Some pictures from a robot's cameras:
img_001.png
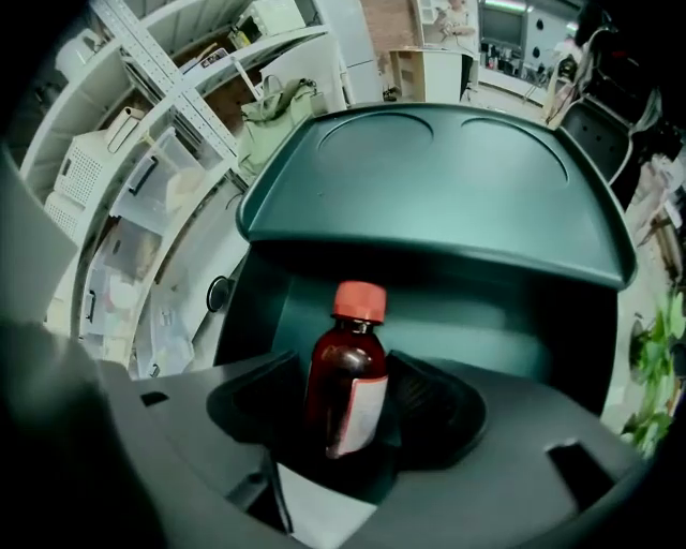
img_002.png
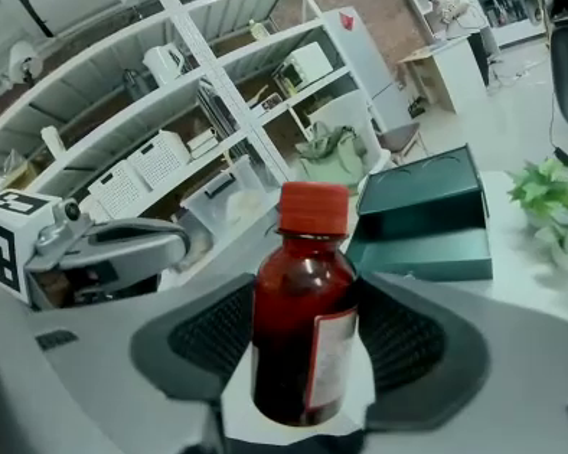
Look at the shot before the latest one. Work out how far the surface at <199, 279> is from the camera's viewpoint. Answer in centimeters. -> Relative to the camera, the surface at <199, 279> sits at a depth of 108.1 centimeters.
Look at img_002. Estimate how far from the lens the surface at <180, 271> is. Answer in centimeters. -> The depth of the surface at <180, 271> is 115.5 centimeters.
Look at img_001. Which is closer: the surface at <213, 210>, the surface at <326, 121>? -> Of the surface at <213, 210> and the surface at <326, 121>, the lower depth value goes to the surface at <326, 121>.
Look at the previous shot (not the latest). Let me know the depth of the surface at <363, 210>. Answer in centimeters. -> As far as I can tell, the surface at <363, 210> is 7.3 centimeters from the camera.
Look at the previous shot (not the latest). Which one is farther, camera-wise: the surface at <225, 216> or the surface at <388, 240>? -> Of the surface at <225, 216> and the surface at <388, 240>, the one with the larger depth is the surface at <225, 216>.
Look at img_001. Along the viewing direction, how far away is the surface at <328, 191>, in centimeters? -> The distance from the camera to the surface at <328, 191> is 8.4 centimeters.
